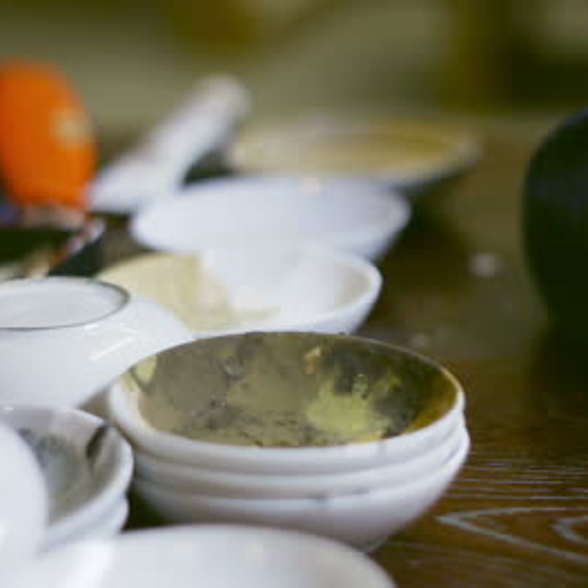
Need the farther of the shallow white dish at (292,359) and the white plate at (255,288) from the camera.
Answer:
the white plate
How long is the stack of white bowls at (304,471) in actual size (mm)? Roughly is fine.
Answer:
roughly 84 mm
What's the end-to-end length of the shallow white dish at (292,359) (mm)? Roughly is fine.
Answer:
roughly 93 mm
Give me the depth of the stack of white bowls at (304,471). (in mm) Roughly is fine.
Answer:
roughly 421 mm
